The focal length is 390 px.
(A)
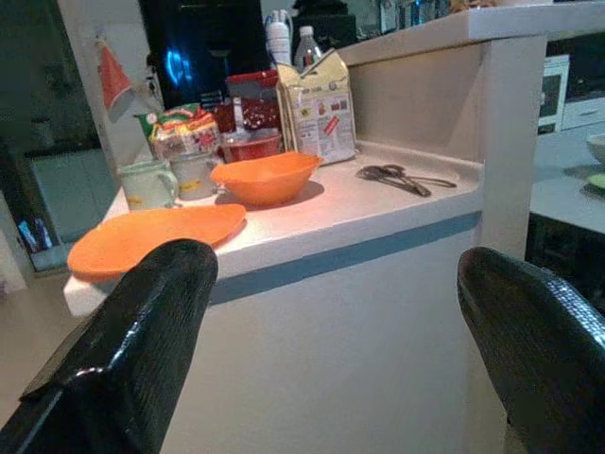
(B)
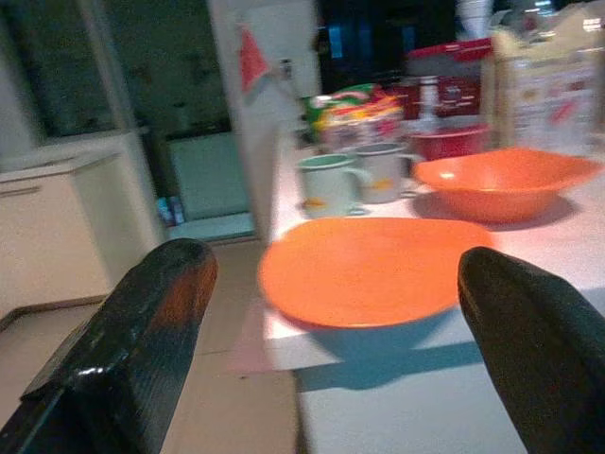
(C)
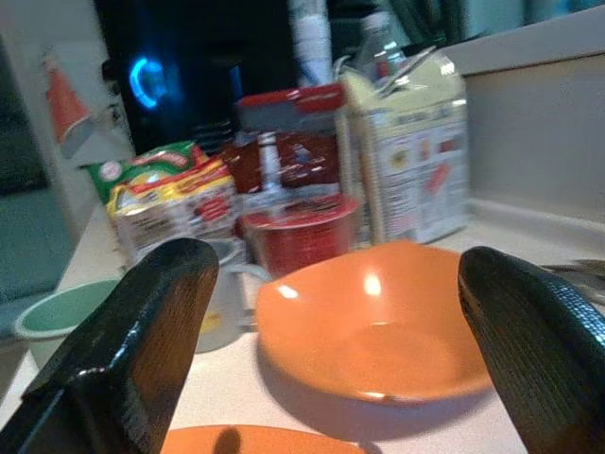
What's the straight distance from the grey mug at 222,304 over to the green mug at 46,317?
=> 126 millimetres.
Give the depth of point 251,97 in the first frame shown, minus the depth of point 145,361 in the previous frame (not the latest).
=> 812 millimetres.
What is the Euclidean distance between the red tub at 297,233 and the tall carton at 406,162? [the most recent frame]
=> 160 millimetres.
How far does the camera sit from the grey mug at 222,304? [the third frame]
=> 327 millimetres.
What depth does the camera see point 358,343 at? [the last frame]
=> 313 millimetres.
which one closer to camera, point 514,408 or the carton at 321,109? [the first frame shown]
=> Point 514,408.
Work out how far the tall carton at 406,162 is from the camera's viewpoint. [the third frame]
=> 445 millimetres.
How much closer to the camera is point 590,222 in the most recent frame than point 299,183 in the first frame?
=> 197 millimetres.
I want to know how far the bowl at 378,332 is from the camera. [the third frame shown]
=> 323 millimetres.
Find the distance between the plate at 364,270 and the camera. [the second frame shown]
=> 375 millimetres.
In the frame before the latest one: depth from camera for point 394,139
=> 672 millimetres.
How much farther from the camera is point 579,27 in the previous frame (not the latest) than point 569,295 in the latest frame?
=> 522 millimetres.
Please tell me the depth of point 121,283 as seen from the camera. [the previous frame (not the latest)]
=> 74 millimetres.
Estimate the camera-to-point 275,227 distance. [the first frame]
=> 527 millimetres.
